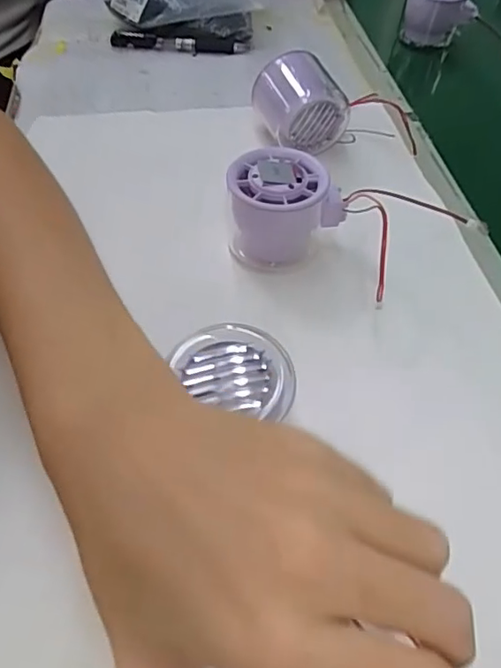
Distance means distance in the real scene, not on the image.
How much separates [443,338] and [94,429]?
218mm

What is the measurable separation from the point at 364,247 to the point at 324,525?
22.8 cm

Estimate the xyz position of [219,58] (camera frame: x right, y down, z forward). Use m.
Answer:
(-0.030, -0.268, 0.515)

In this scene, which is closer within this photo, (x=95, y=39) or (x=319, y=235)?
(x=319, y=235)

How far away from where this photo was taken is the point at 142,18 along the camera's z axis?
509 millimetres

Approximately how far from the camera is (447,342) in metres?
0.314

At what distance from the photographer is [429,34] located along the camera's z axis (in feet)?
1.810

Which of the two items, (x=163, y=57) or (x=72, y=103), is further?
(x=163, y=57)

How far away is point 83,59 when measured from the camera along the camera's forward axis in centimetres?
49.8

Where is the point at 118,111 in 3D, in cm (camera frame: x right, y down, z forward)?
(-11.2, -18.9, 44.9)

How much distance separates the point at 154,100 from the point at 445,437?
14.31 inches

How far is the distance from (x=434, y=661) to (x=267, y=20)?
557mm

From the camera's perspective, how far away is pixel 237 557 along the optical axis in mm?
140

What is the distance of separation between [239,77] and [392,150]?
0.173 meters

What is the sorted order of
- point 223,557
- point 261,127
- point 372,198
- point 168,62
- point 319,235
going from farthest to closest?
point 168,62, point 261,127, point 319,235, point 372,198, point 223,557

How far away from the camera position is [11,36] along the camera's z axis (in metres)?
0.869

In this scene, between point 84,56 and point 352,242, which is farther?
point 84,56

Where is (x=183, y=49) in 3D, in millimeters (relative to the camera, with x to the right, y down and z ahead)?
(-65, -278, 514)

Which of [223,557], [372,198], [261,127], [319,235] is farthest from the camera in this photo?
[261,127]

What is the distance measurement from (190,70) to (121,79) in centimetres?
6.6

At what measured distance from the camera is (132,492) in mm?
153

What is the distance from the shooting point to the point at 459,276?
1.064 feet

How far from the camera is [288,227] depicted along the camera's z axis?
0.307 m
